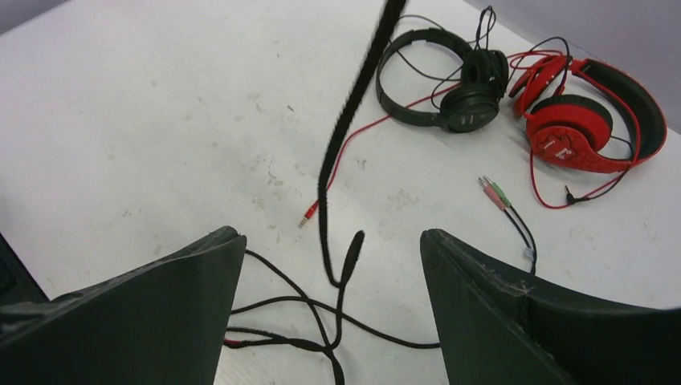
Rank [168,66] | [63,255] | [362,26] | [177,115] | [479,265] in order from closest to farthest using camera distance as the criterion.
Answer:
[479,265] < [63,255] < [177,115] < [168,66] < [362,26]

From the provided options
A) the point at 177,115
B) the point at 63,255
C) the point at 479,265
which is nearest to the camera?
the point at 479,265

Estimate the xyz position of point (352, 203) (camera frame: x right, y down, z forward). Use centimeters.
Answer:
(1.7, 1.4, 41.9)

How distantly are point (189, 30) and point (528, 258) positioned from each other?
1.842 feet

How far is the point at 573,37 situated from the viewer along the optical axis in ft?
1.72

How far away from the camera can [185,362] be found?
94mm

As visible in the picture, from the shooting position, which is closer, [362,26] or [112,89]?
[112,89]

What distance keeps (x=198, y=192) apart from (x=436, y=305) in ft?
1.16

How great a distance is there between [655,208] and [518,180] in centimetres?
17.4

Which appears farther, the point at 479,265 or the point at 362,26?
the point at 362,26

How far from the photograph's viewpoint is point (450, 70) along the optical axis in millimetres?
510

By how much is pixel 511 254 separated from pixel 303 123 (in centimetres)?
30.2

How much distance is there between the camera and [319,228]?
0.41 metres

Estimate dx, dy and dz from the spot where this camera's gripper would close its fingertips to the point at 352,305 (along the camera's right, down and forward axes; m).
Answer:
(0.018, 0.103, 0.222)

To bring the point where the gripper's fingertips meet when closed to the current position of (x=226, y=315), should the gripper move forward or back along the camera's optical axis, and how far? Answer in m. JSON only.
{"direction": "back", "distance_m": 0.020}

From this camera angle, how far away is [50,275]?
370 millimetres

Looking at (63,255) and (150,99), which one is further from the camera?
(150,99)

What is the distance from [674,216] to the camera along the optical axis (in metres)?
0.43

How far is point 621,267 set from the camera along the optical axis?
1.314 ft

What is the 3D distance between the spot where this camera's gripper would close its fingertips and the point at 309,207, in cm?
26.7

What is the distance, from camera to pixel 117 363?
0.06 metres

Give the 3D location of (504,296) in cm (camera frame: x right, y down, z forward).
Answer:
(3.8, 2.4, 7.9)

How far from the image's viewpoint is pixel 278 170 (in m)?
0.43

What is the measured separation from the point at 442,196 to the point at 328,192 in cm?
13.9

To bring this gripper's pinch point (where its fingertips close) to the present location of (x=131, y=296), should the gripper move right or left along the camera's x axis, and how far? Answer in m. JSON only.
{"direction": "left", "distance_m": 0.042}

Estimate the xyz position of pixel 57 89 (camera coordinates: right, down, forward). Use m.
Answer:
(-0.382, -0.140, 0.468)

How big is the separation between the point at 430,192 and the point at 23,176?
49.4 cm
